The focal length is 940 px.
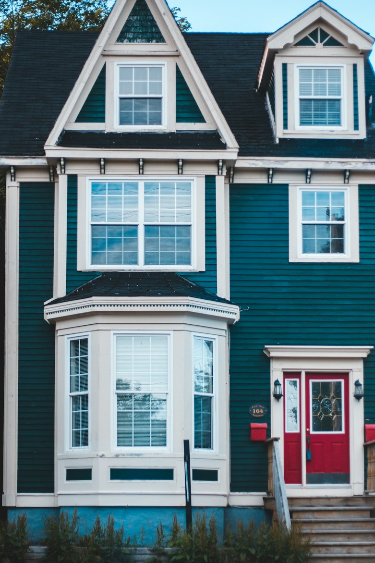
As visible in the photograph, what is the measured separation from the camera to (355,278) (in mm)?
17615

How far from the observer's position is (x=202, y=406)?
53.7 feet

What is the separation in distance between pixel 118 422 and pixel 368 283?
213 inches

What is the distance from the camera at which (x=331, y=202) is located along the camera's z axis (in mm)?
17961

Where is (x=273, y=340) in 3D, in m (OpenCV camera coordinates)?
(1.60, 1.09, 17.35)

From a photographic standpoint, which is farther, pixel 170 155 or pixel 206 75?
pixel 206 75

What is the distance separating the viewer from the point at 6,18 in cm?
3144

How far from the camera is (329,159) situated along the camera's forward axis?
1774cm

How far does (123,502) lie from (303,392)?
4.01m

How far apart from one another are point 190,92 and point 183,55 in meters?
0.71

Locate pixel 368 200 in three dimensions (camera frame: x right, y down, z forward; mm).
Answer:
(3445, -1553, 17908)

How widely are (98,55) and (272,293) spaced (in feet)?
18.3

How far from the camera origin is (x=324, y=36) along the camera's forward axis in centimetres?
1863

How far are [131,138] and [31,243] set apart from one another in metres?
2.72

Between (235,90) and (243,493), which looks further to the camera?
(235,90)

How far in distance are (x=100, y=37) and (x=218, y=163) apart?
336 centimetres

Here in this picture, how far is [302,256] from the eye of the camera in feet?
58.0

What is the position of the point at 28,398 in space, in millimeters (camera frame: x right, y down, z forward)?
(-2872, 2107, 16963)

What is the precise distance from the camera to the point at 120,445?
15863 millimetres

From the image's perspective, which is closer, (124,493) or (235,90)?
(124,493)

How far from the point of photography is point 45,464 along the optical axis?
1677 centimetres
